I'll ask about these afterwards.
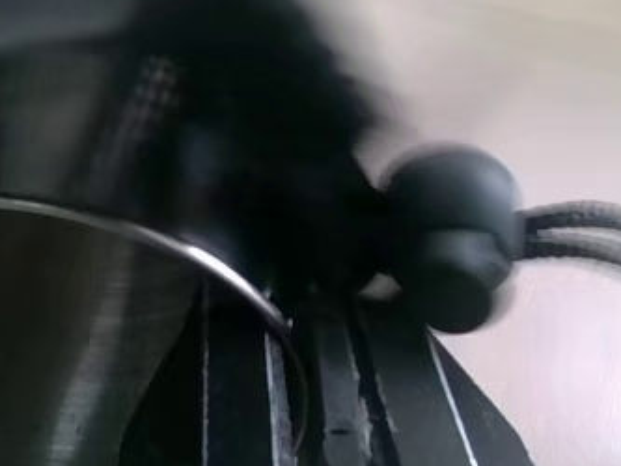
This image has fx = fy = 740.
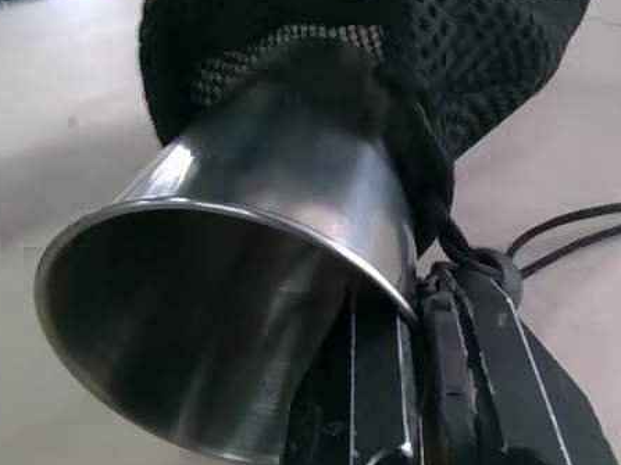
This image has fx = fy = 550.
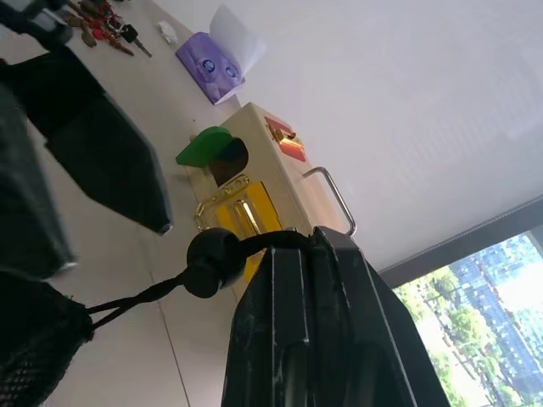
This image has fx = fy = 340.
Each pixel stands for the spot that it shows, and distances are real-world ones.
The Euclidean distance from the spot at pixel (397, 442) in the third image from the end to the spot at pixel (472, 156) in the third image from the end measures 3.6cm.
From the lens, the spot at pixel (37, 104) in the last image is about 12.2cm away.
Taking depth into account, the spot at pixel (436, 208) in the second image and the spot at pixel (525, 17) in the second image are 4.7cm apart.
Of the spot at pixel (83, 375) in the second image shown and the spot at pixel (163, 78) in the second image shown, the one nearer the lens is the spot at pixel (83, 375) in the second image shown.
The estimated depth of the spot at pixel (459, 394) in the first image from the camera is 7.1cm.
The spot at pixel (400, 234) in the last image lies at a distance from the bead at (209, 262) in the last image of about 78.7cm.
